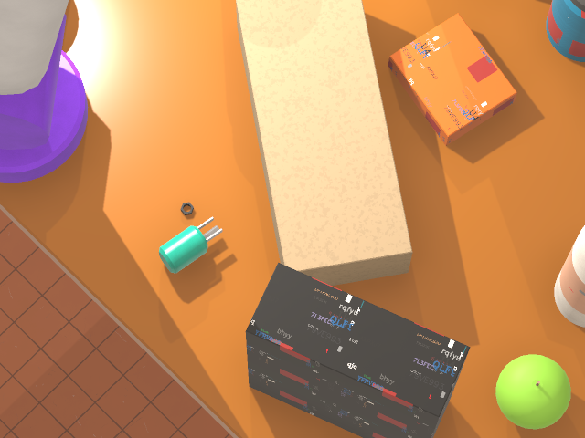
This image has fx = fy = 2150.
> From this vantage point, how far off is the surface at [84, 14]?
1.88 m
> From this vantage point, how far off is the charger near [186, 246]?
1.79 m
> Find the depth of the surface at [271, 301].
1.60 m
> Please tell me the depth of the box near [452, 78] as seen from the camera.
1.84 m
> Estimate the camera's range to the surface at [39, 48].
1.61 m
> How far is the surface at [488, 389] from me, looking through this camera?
1.79 m
